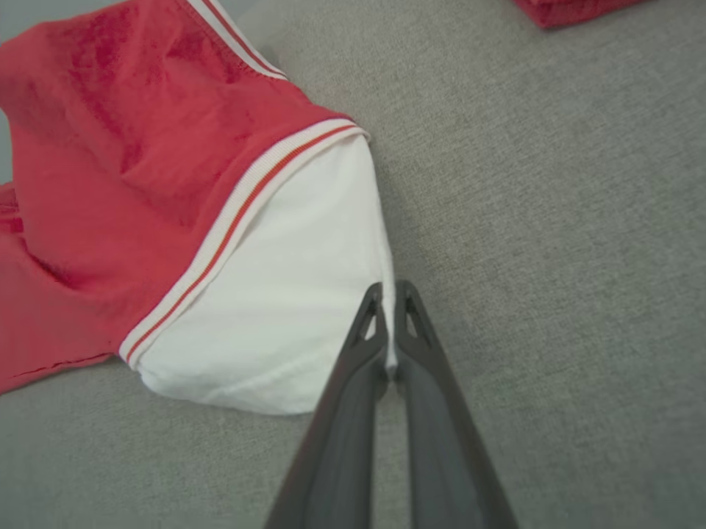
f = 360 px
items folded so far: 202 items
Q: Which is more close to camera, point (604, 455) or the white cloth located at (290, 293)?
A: Point (604, 455).
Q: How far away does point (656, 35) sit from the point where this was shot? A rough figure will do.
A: Around 0.12 m.
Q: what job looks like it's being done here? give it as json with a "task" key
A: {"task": "handling or folding a garment"}
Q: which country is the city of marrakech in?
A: marrakech is in morocco.
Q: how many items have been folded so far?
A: 202 items have been folded so far.
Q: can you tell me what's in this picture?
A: a grey gripper is at the edge of a red and white piece of fabric with striped trim, lying on a grey textured surface, with another bit of red at the top right.
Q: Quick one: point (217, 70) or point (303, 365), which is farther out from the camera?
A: Point (217, 70).
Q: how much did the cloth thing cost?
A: can't tell from a photo
